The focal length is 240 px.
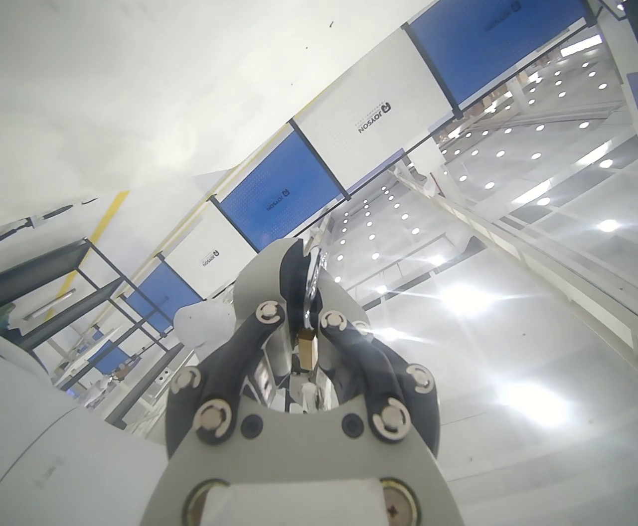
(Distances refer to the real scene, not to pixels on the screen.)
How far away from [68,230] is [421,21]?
3.407m

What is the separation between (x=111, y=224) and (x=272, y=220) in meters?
1.801

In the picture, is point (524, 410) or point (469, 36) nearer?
point (469, 36)

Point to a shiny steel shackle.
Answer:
(311, 287)

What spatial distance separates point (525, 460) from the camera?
4.158 meters

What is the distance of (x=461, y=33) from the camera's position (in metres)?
2.032

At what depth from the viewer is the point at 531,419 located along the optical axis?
4.389 metres

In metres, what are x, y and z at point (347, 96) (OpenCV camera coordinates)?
(0.400, -1.775, 2.479)

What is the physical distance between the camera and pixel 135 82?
0.523 ft

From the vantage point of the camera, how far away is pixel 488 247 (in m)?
5.818

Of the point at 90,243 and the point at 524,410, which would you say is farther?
the point at 524,410

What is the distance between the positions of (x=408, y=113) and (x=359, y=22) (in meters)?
2.647

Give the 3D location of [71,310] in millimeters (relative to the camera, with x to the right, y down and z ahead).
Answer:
(-1672, 329, 1575)

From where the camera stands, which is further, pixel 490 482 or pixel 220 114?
pixel 490 482

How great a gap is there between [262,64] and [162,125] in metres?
0.126

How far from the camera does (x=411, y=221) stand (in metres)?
7.148

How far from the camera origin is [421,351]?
5.482 metres

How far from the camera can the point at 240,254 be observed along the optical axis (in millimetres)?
3668
